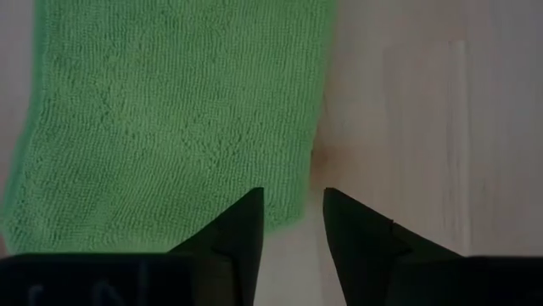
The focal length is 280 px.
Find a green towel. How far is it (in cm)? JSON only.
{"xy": [178, 85], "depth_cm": 14.8}
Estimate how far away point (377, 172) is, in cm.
16.4
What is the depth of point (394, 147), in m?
0.16
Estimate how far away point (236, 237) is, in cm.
6.5
